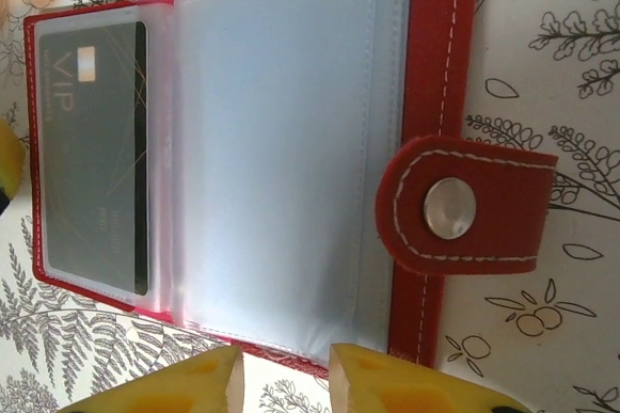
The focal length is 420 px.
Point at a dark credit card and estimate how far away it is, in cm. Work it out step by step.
Position in the image: (92, 68)
Edge pixels: (92, 28), (93, 281)
Size in pixels = √((93 − 92)² + (281 − 28)²) = 253 px
Physical size ≈ 8.5 cm
Depth = focal length × physical size / size in pixels = 420 × 8.5 / 253 = 14.1 cm
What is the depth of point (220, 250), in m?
0.119
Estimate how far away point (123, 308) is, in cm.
14.6
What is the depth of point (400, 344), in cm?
10.1
